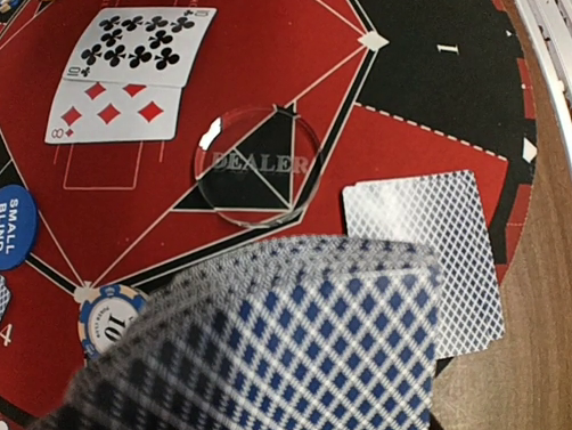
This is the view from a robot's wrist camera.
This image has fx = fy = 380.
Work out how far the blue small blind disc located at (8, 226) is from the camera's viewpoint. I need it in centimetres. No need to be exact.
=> 18 cm
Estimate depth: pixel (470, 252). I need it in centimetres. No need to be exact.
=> 16 cm
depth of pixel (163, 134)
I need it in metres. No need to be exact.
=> 0.19 m
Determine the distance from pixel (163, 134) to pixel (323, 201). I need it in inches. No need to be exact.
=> 4 in
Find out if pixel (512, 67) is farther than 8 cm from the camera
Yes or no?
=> Yes
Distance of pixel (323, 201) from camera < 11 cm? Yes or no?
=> No
